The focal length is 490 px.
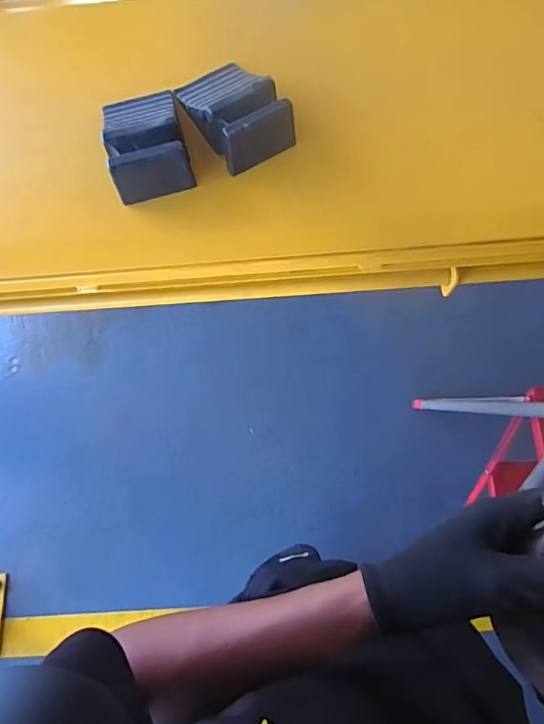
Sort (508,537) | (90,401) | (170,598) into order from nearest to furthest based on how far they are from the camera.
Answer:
1. (508,537)
2. (170,598)
3. (90,401)

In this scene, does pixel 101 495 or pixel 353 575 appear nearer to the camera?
pixel 353 575

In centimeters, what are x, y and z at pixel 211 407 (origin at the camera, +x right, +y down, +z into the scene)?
(-19.5, 14.6, 159.6)

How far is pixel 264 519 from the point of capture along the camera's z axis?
4.875 feet

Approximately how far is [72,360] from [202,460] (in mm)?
550

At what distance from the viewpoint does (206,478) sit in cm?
153.5

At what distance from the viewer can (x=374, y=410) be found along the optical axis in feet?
5.084

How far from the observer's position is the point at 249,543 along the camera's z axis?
147.5cm

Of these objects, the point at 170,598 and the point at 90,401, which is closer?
the point at 170,598

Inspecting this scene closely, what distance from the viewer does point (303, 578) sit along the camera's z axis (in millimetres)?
557

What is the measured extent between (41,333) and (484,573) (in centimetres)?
164.1

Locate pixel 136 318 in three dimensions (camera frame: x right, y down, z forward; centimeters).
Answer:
(-45.9, -14.8, 166.7)

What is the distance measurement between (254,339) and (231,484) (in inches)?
18.85

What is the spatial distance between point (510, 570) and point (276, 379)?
1310 millimetres

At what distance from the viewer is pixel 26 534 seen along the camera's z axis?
148.3 cm

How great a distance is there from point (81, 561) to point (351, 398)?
3.146ft

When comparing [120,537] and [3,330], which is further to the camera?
[3,330]

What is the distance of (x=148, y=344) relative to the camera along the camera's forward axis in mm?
1641

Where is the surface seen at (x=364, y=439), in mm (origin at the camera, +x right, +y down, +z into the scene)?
(289, 244, 1542)

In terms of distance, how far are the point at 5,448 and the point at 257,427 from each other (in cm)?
80.5

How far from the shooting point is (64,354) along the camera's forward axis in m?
1.645

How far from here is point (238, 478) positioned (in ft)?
5.011

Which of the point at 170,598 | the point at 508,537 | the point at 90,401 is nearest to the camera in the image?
the point at 508,537
